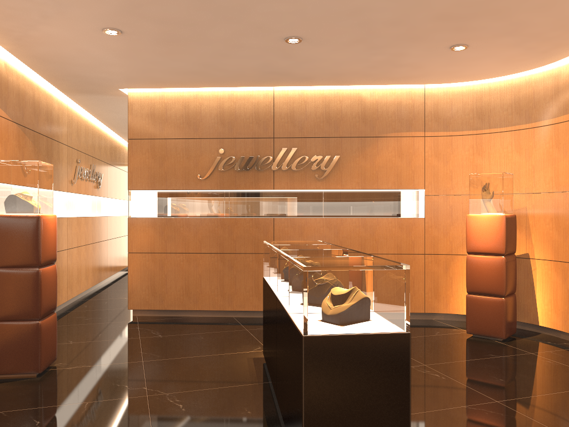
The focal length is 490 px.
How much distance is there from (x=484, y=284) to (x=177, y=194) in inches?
169

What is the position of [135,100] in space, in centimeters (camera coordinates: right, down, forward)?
(-218, -166, 721)

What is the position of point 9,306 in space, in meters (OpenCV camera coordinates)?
(-2.51, 0.85, 4.49)

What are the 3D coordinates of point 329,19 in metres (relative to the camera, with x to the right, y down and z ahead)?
(0.42, -1.80, 4.58)

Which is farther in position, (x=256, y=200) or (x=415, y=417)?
(x=256, y=200)

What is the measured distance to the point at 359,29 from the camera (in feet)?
15.8

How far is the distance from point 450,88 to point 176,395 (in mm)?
5376

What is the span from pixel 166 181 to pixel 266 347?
3383 millimetres

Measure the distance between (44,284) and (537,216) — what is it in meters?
5.70

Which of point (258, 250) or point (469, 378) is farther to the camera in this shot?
point (258, 250)

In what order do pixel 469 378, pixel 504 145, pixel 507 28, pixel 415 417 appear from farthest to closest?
pixel 504 145 → pixel 507 28 → pixel 469 378 → pixel 415 417

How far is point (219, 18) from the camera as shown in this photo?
4.55 metres

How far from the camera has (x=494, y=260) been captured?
583cm

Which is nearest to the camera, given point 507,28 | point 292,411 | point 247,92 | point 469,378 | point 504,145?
point 292,411

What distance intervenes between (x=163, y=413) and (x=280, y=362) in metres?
0.98

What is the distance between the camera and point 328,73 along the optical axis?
20.7 feet

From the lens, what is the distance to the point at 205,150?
715 cm

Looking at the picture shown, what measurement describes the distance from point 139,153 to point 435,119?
4295mm

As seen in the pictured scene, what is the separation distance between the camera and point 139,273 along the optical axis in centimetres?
721

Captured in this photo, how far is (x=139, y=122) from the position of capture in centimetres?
721

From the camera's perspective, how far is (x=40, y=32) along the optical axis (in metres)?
4.90

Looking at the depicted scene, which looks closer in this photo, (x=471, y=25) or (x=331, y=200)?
(x=471, y=25)

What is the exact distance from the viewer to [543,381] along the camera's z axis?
4425mm
